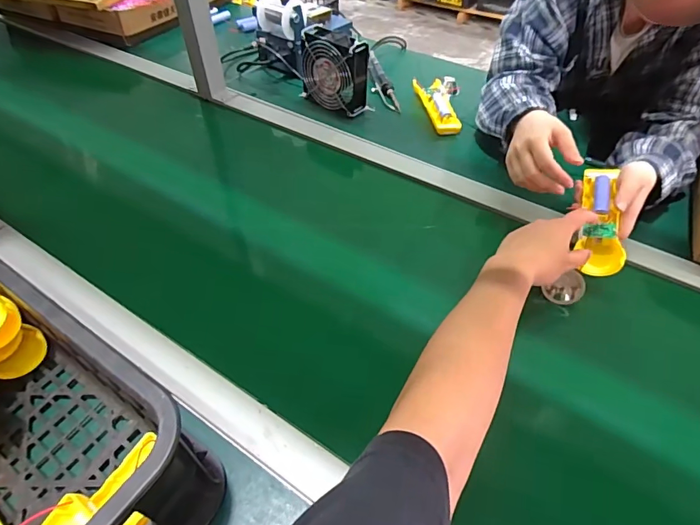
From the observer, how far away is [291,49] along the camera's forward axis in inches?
31.38

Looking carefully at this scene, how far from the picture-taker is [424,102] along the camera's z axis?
77.1 cm

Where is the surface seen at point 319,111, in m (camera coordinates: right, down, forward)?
(-0.055, -0.269, 0.758)

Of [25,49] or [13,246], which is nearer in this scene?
[13,246]

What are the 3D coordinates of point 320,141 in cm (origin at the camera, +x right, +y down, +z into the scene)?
(-5.0, -20.3, 71.3)

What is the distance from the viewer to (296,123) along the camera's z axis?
739 mm

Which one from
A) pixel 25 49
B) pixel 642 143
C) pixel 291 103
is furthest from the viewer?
pixel 25 49

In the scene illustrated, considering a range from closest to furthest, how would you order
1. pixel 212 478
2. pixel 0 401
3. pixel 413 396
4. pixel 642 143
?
pixel 413 396, pixel 212 478, pixel 0 401, pixel 642 143

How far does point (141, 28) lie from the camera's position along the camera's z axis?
0.92 meters

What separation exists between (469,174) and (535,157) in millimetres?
149

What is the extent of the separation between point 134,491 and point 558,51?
789mm

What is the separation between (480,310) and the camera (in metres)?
0.35

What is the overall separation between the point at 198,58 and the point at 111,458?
0.64 metres

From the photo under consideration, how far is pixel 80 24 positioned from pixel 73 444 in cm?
92.0

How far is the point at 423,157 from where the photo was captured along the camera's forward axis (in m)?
0.70

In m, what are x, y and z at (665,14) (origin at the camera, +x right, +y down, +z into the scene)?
(0.399, -0.314, 0.539)

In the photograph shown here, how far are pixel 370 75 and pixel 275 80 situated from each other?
18.8cm

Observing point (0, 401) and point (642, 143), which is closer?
point (0, 401)

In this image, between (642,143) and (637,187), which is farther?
(642,143)

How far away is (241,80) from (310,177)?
24.4 cm

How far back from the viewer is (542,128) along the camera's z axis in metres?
0.53

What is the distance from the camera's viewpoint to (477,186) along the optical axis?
64.6cm

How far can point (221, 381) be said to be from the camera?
0.43 meters
